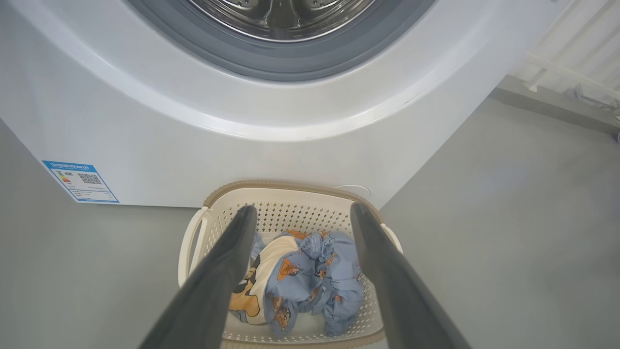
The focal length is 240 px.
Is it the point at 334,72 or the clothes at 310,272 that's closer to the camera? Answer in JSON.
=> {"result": "point at 334,72"}
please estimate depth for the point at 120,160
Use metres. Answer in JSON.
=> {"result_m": 0.321}
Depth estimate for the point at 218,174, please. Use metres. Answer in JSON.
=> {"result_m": 0.372}
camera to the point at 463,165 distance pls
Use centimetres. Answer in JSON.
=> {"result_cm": 78.2}
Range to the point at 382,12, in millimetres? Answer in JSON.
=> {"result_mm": 242}
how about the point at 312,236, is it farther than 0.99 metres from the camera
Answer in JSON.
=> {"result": false}
